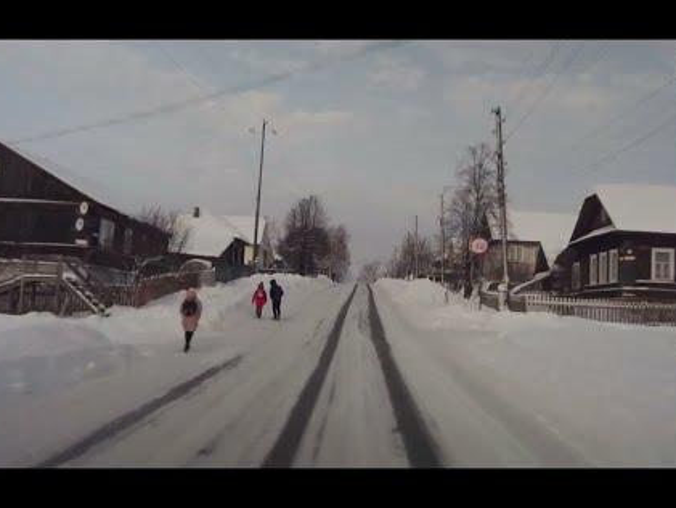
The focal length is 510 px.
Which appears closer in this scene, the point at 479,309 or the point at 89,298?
the point at 89,298

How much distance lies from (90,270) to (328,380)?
54.8 feet

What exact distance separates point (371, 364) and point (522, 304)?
44.9ft

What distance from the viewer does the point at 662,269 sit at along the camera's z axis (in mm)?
26371

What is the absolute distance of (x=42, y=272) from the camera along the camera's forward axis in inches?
787

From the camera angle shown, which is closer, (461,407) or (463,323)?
(461,407)

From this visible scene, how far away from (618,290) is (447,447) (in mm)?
26660

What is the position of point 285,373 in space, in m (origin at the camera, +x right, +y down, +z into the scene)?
(-0.97, 2.27, 9.86)

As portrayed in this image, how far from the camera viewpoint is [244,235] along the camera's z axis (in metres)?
76.7

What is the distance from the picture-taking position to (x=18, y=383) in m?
8.34

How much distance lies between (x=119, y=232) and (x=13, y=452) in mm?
25266

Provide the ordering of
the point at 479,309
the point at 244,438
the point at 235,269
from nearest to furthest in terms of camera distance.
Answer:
the point at 244,438, the point at 479,309, the point at 235,269

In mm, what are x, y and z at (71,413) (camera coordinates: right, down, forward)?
(-3207, 1945, 6612)

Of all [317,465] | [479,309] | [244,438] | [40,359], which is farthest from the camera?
[479,309]

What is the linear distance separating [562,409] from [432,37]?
5.67 metres

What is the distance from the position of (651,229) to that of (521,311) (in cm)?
1020

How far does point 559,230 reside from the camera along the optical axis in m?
57.9

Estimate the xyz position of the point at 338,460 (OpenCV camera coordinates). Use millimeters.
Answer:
(14, 2027, 5054)

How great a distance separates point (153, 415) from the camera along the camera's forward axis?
6509 millimetres

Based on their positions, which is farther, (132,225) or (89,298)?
(132,225)

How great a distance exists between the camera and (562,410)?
261 inches

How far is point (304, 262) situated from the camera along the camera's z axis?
7436 cm

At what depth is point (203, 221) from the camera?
2508 inches
